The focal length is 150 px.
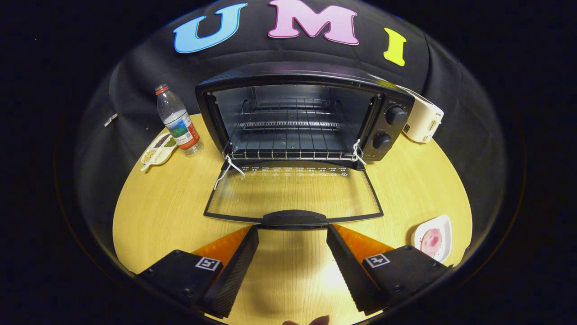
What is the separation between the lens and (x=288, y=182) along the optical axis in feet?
0.88

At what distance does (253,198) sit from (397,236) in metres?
0.27

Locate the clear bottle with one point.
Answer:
(178,119)

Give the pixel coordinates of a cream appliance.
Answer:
(423, 119)

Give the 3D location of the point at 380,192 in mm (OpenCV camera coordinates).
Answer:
(177, 65, 249)

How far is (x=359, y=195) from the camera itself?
246mm

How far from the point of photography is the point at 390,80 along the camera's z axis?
488 mm

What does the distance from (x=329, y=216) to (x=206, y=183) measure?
0.808ft

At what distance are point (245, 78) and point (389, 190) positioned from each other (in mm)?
339

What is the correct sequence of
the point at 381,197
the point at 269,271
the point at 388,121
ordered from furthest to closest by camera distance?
the point at 381,197 > the point at 388,121 > the point at 269,271

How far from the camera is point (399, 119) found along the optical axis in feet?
0.58

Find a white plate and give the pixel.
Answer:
[433,237]

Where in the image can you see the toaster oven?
(297,117)

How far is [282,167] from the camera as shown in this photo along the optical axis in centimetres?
29.8

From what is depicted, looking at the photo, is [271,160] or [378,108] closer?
[378,108]

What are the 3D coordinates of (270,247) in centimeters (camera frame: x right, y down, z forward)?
(-3.2, 13.4, 17.3)

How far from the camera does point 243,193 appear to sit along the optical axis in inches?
9.72

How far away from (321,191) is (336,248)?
151 millimetres

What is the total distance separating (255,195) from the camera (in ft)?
0.80

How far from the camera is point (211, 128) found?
0.21 metres
